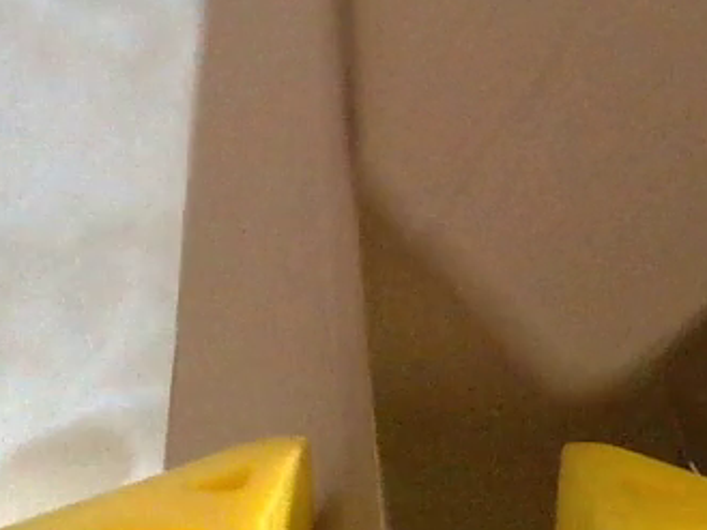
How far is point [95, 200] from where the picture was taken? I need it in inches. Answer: 7.1in
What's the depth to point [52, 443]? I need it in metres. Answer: 0.173m
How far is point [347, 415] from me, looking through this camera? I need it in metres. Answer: 0.097m
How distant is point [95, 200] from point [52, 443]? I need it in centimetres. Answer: 4.8cm
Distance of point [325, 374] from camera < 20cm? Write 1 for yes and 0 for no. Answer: 1
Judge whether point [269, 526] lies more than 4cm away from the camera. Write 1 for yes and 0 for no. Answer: 1
